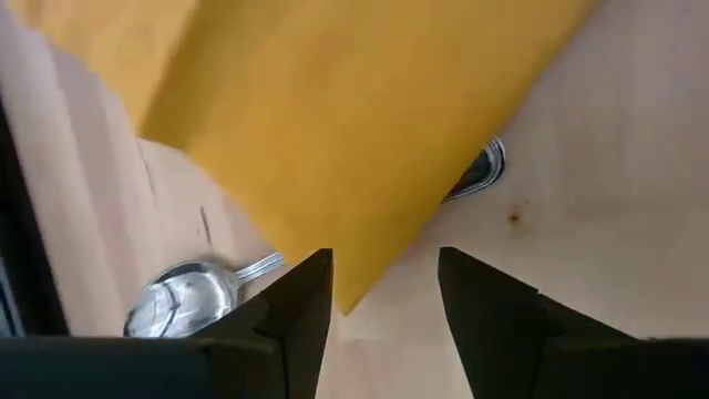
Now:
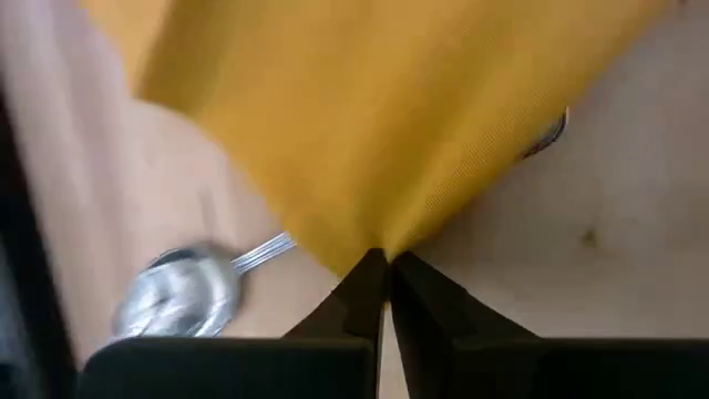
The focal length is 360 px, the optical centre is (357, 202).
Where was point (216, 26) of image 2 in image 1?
[210, 75]
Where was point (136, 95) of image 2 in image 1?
[140, 135]
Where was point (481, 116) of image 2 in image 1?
[424, 133]
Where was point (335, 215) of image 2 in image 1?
[317, 222]
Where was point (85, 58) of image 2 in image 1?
[93, 107]
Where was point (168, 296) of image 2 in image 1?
[178, 304]
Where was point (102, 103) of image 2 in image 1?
[108, 144]
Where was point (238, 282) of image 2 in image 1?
[238, 291]
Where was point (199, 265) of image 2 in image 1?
[203, 278]
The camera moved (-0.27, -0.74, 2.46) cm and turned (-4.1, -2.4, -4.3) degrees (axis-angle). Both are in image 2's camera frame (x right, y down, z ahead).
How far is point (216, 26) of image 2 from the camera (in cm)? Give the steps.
In image 1: (210, 75)
Lens distortion: small
Corrected for the turn = (210, 75) rotated by (4.1, 2.4, 4.3) degrees = (234, 37)
Shift in x = 234 - 216 = 18 px
Pixels from centre = 234 - 357 = -123 px
Depth = (focal length * move right - pixels from centre * move ahead) / shift = (360 * (-0.27) - (-123) * 2.46) / 18 = (-97.2 - (-302.58)) / 18 = 205.38 / 18 = 11.4 cm
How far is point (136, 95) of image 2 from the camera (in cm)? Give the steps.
In image 1: (140, 135)
Lens distortion: small
Corrected for the turn = (140, 135) rotated by (4.1, 2.4, 4.3) degrees = (163, 94)
Shift in x = 163 - 136 = 27 px
Pixels from centre = 163 - 357 = -194 px
Depth = (focal length * move right - pixels from centre * move ahead) / shift = (360 * (-0.27) - (-194) * 2.46) / 27 = (-97.2 - (-477.24)) / 27 = 380.04 / 27 = 14.1 cm
